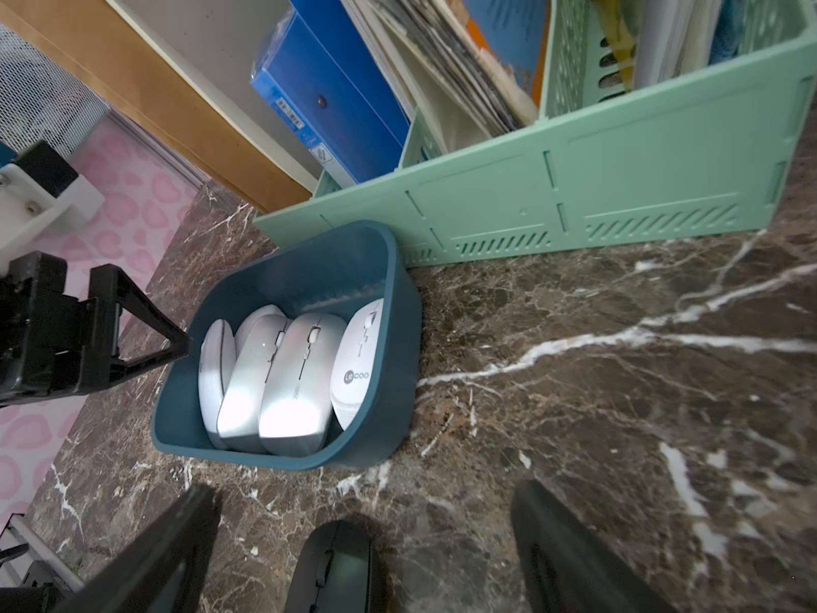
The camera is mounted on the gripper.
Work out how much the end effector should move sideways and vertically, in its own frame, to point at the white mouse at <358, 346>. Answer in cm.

0.3 centimeters left, 4.4 centimeters down

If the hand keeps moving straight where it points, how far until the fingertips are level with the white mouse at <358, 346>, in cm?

14.4 centimeters

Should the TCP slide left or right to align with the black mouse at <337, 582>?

left

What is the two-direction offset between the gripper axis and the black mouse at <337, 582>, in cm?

1.3 centimeters left, 11.9 centimeters down

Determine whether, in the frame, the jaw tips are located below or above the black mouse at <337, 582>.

above

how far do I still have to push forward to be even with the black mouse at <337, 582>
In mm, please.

42 millimeters

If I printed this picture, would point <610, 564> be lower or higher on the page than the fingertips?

lower

